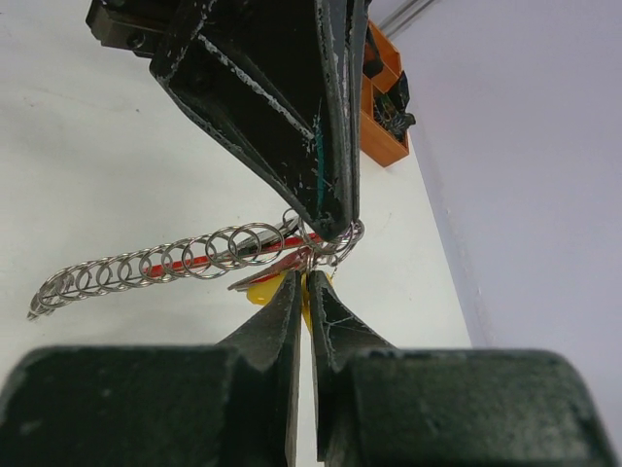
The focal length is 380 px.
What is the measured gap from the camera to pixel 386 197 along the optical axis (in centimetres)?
58.7

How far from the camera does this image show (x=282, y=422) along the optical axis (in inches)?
2.36

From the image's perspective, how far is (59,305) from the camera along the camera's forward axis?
230 millimetres

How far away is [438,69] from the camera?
28.48 inches

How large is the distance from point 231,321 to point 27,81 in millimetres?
236

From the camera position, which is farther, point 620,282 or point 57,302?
point 620,282

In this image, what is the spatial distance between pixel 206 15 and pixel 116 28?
0.027m

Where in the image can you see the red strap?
[199, 261]

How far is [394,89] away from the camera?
21.96 inches

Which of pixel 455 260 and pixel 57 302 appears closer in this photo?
pixel 57 302

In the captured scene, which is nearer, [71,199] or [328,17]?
[328,17]

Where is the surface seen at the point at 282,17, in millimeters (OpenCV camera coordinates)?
(-9, -68, 117)

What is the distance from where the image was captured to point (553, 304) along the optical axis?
55.8 cm

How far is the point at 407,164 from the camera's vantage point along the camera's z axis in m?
0.686

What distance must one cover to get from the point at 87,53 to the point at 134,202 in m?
0.135

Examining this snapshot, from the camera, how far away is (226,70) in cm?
12.9

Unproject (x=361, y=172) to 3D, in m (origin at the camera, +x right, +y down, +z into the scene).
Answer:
(0.074, -0.091, 0.559)

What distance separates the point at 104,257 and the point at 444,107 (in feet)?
2.126

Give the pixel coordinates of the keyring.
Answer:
(342, 237)
